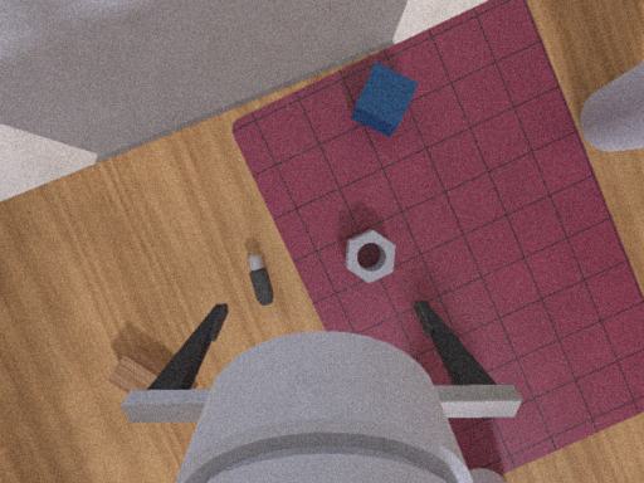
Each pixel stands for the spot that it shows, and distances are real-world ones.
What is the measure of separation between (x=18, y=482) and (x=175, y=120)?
884 millimetres

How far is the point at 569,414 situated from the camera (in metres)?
0.267

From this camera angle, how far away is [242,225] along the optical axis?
10.01 inches

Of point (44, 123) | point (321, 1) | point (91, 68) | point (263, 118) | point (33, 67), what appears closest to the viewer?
point (263, 118)

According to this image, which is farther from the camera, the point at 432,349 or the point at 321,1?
the point at 321,1

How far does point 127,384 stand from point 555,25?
484mm

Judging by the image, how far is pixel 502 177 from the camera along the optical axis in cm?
25.3

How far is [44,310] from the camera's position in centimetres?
25.7

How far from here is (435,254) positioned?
25.7 cm

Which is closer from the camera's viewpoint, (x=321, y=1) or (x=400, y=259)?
(x=400, y=259)

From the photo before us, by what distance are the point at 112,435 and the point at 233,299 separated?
0.569 feet

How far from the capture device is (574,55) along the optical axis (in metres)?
0.248

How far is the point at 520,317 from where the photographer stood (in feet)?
0.857

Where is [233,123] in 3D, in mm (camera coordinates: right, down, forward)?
(-78, -104, 248)

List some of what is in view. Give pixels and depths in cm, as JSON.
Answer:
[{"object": "block", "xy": [384, 99], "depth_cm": 22.2}, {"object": "plug", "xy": [260, 281], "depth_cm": 24.2}, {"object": "nut", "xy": [383, 262], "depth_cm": 24.2}]

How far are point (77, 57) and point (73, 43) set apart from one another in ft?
0.118

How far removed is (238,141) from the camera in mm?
249

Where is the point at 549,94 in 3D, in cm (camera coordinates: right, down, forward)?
(20.1, -13.0, 24.9)
